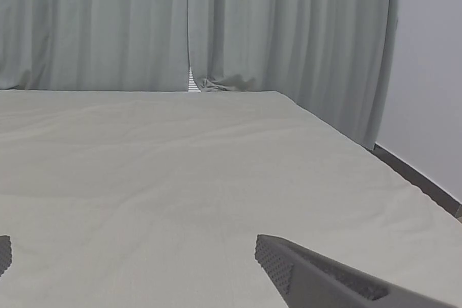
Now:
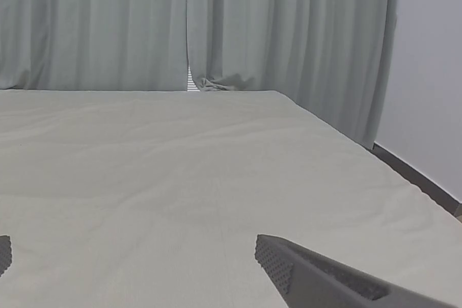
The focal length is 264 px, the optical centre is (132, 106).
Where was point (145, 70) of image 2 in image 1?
[146, 71]
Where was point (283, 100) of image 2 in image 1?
[284, 101]
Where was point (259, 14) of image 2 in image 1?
[260, 14]
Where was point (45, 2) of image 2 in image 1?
[46, 2]
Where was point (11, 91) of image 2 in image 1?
[12, 91]
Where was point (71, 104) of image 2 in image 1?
[72, 105]
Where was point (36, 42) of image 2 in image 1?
[38, 43]
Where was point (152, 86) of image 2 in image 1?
[153, 87]
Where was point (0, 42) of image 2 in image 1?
[1, 42]
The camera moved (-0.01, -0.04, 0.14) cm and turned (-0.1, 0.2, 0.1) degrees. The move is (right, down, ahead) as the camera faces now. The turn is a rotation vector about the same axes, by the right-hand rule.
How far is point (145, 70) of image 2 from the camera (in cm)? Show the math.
Match in image 1: (146, 71)
Lens distortion: small
Without the rotation = (146, 71) rotated by (0.1, -0.2, -0.1) degrees = (145, 71)
Parallax in y = 71 - 70 = 1 px, too small to triangulate
Depth ≈ 147.0 cm
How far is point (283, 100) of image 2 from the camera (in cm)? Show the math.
Match in image 1: (284, 101)
Lens distortion: too large to triangulate
Depth ≈ 126.6 cm
